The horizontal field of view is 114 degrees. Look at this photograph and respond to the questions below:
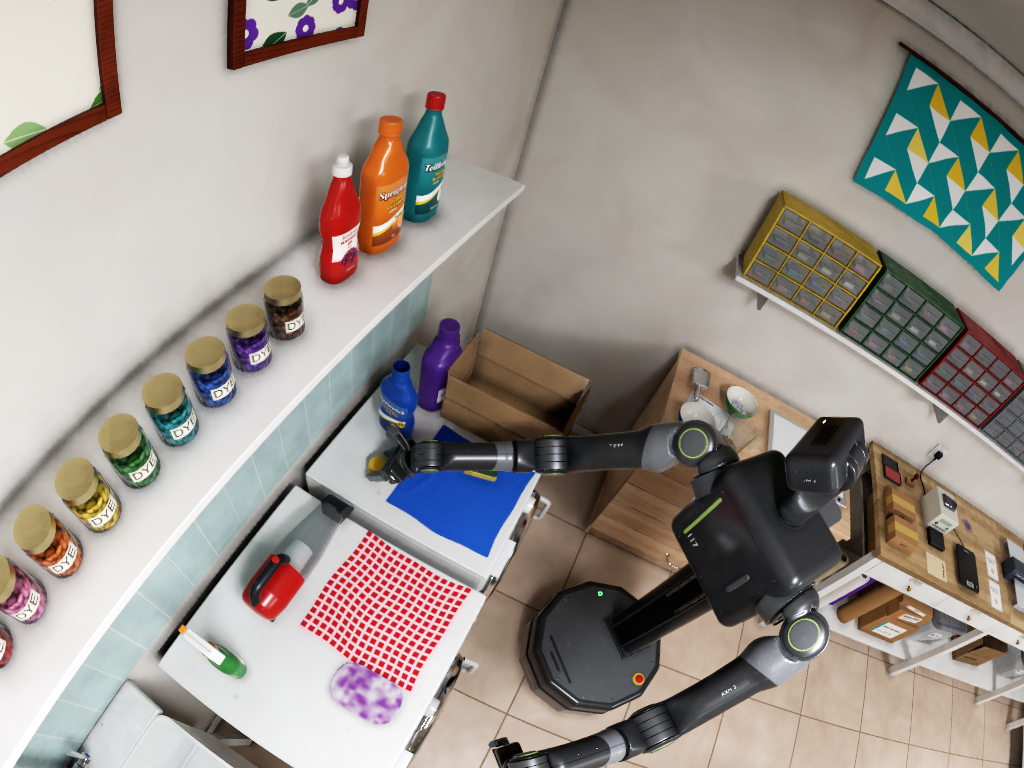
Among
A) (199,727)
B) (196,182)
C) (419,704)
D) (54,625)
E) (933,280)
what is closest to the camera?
(54,625)

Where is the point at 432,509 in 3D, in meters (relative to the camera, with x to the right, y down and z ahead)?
(-0.208, 0.328, 1.306)

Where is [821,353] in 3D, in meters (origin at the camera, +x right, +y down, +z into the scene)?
(1.245, -0.123, 1.811)

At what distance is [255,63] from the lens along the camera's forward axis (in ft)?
1.75

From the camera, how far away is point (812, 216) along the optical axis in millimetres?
1412

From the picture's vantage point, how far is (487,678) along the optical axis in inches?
70.19

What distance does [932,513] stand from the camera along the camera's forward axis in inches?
64.54

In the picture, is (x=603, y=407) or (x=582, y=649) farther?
(x=603, y=407)

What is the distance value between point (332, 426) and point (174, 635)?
2.434 feet

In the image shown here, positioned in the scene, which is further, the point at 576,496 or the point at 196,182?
the point at 576,496

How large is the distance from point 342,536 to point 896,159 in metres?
1.99

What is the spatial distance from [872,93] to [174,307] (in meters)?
1.88

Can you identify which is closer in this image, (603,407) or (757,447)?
(757,447)

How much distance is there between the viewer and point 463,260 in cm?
184.5

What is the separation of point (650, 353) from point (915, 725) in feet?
8.92

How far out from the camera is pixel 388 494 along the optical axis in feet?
4.28

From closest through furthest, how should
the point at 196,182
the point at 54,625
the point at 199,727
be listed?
the point at 54,625 → the point at 196,182 → the point at 199,727

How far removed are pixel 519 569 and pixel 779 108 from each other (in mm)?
2037

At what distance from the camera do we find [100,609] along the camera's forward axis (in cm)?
40.8

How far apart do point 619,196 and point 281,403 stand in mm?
1519

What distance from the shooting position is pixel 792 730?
1796 millimetres

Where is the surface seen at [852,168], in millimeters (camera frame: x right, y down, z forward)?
(1123, -711, 1335)

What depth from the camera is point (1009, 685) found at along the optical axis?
1.72 metres
